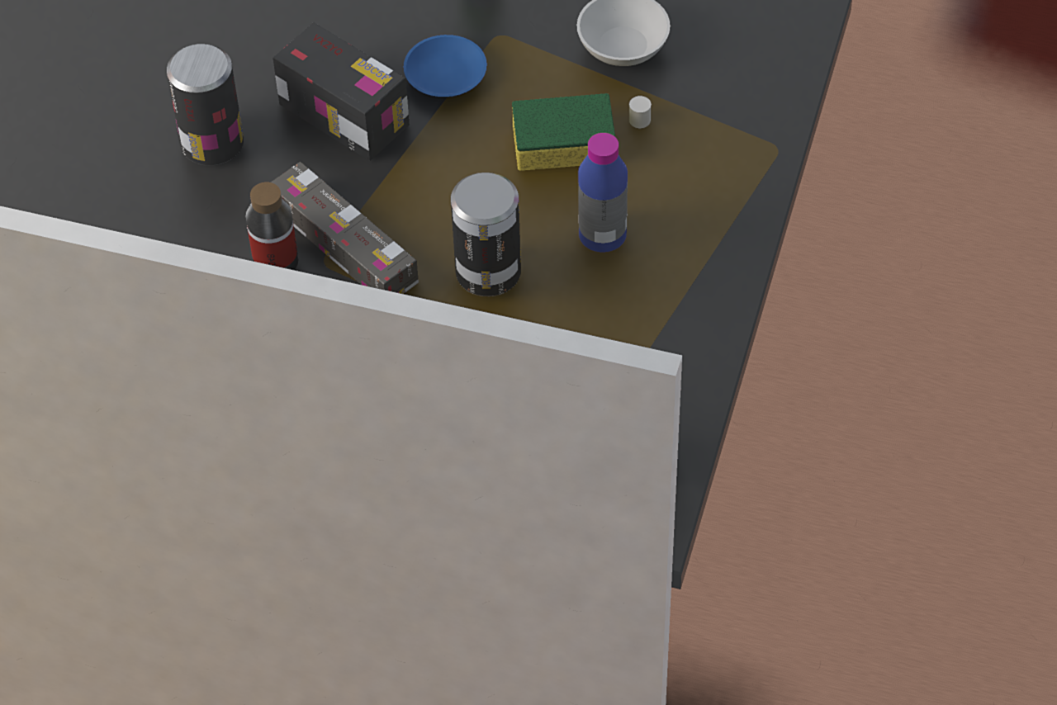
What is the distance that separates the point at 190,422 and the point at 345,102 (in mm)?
550

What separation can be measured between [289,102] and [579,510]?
76.3 centimetres

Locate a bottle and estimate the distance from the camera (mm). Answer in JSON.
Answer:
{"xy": [603, 195], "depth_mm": 2608}

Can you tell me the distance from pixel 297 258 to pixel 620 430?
67.7 cm

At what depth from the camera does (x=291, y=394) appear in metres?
2.188

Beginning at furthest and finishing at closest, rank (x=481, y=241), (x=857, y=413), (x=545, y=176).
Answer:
(x=857, y=413) → (x=545, y=176) → (x=481, y=241)

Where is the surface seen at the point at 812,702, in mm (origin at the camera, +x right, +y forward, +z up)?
(352, 3286, -435)

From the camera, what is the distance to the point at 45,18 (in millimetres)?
2888

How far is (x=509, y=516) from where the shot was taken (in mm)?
2244

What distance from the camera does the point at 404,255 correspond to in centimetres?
263.6

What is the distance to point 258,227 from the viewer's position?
2608 millimetres

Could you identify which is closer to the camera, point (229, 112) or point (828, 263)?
point (229, 112)

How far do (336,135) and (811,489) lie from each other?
0.993m

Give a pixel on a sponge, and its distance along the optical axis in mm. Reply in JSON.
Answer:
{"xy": [558, 129], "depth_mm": 2730}

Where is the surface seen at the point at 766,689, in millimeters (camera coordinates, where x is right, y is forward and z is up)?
(297, 3298, -420)

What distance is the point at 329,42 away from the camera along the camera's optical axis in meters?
2.757

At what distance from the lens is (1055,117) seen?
384.3cm

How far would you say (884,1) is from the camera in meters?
3.986

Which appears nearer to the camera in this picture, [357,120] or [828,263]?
[357,120]
